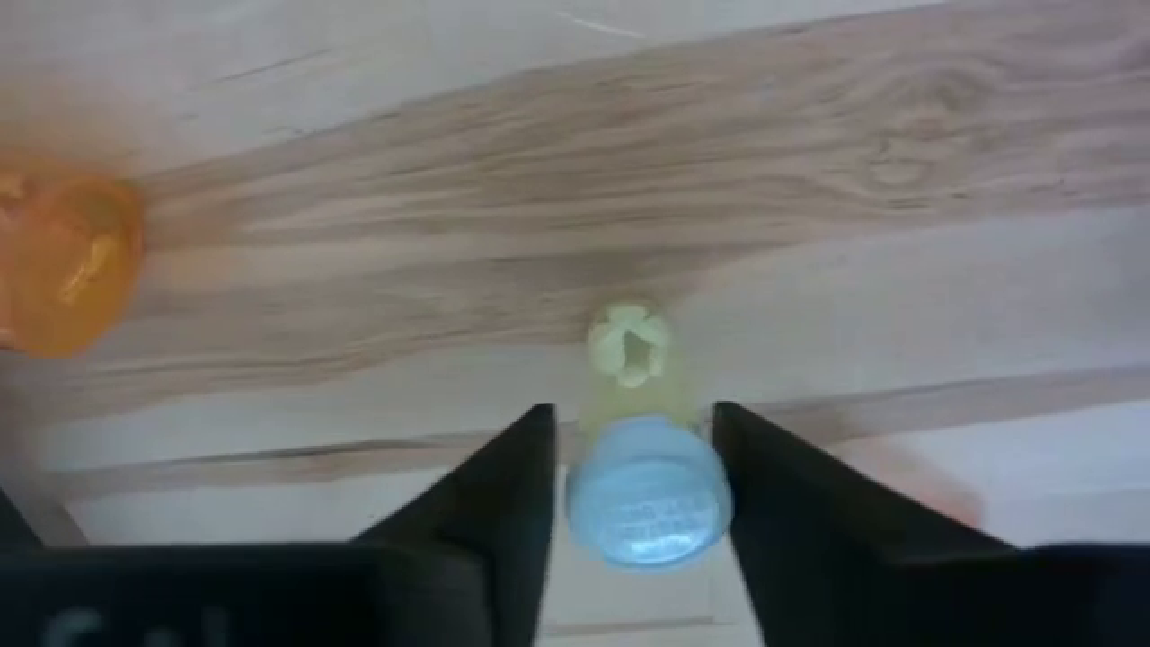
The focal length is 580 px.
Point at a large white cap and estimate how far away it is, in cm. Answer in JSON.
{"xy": [649, 493], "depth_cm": 8.7}
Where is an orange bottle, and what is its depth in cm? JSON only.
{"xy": [69, 212], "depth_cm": 12.0}
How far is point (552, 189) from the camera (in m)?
0.130
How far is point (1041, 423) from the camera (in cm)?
15.8
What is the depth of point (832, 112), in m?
0.122
